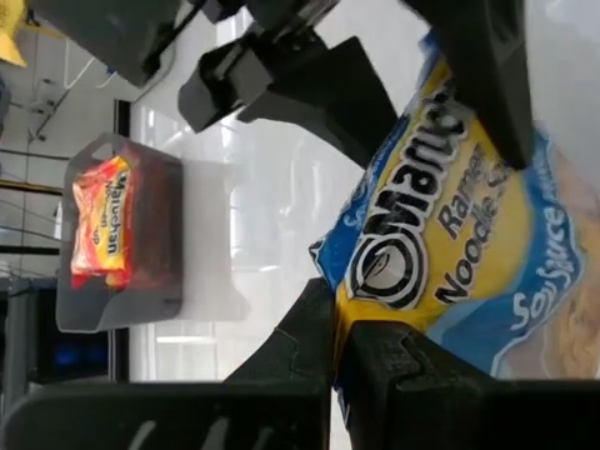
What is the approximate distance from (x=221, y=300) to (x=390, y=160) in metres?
0.295

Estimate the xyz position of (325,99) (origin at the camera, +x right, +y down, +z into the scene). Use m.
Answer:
(0.010, -0.047, 0.151)

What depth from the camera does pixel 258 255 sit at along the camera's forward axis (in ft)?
1.104

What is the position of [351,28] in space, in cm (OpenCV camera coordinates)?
(3.7, -14.0, 28.8)

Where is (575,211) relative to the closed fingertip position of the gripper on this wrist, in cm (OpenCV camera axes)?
(8.2, -2.4, 2.4)

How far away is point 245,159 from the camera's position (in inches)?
14.26

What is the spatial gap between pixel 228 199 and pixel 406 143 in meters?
0.288

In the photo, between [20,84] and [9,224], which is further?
[20,84]

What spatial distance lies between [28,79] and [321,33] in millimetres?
4431

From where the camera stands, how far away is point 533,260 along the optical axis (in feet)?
0.366

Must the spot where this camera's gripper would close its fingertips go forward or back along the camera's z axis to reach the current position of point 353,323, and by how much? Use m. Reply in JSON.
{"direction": "back", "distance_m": 0.028}

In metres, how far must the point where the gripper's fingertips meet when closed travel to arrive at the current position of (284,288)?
0.204

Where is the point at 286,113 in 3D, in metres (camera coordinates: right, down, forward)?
(-0.005, -0.041, 0.150)

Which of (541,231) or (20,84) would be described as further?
(20,84)

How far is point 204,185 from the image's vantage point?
1.339 feet

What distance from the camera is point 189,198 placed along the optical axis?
0.426 meters

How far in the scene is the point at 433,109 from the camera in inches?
4.27

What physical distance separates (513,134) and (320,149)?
0.194m

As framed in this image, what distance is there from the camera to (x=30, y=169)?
366.7 cm

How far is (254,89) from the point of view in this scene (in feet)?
0.494

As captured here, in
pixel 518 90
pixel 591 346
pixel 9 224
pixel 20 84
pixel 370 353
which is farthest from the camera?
pixel 20 84

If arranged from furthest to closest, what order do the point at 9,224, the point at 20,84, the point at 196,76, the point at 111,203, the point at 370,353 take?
the point at 20,84 → the point at 9,224 → the point at 111,203 → the point at 196,76 → the point at 370,353

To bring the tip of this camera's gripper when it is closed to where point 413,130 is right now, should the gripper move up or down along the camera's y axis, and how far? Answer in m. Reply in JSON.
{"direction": "up", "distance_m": 0.044}

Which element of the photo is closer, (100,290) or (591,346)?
(591,346)

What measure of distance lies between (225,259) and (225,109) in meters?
0.222

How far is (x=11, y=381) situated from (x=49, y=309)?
1.452 feet

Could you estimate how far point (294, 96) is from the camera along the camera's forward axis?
0.145 m
